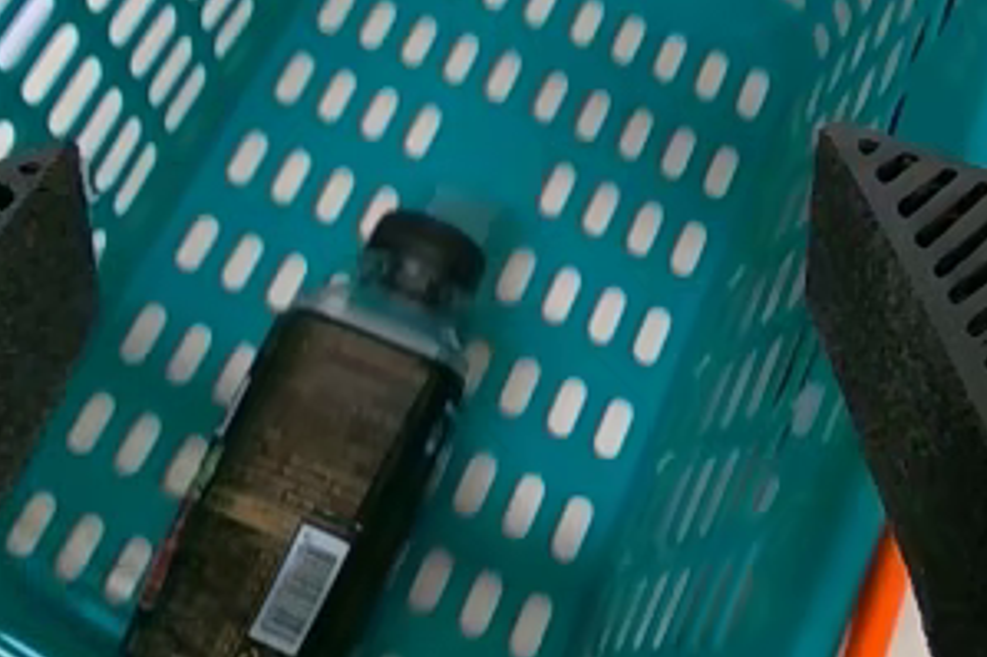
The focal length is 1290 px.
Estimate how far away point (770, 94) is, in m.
0.491
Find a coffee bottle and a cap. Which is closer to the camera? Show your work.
Coffee bottle: pixel (288, 506), depth ≈ 36.0 cm
Cap: pixel (420, 255), depth ≈ 40.8 cm
Depths: 36.0 < 40.8
Closer to the camera: coffee bottle
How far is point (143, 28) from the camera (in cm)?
40.4
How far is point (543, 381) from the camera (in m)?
0.445
